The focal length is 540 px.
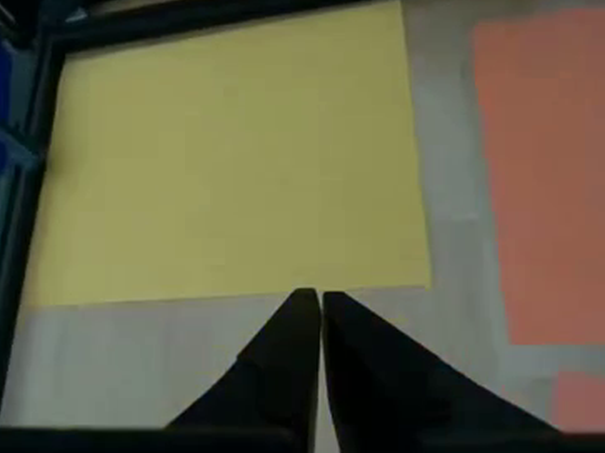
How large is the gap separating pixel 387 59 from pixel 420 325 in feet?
0.660

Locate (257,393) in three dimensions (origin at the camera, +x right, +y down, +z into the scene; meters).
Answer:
(-0.005, 0.020, 0.064)

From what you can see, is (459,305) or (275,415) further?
(459,305)

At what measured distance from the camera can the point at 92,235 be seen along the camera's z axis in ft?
1.361

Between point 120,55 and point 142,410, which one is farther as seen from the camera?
point 120,55

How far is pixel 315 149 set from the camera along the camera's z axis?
0.400 meters

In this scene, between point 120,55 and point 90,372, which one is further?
point 120,55

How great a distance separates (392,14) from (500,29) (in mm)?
81

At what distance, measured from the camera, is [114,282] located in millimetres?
397

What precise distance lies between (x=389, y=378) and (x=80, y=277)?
382mm

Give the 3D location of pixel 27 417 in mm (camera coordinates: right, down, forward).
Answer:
(-198, 137, 374)

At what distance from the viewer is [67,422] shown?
36.7cm

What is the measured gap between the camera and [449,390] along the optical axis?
67 millimetres

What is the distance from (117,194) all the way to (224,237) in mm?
102

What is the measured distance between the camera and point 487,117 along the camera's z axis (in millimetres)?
380

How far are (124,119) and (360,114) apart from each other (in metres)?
0.199

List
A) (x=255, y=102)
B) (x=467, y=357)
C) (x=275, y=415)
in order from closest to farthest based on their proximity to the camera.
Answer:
(x=275, y=415) < (x=467, y=357) < (x=255, y=102)

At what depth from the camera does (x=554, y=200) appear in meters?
0.352

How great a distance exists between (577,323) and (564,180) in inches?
3.60

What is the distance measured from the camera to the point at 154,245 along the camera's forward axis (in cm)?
40.0

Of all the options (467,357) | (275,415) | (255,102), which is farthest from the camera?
(255,102)

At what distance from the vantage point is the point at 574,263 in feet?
1.104

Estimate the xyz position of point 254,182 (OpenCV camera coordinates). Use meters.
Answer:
(-0.037, -0.033, 0.401)
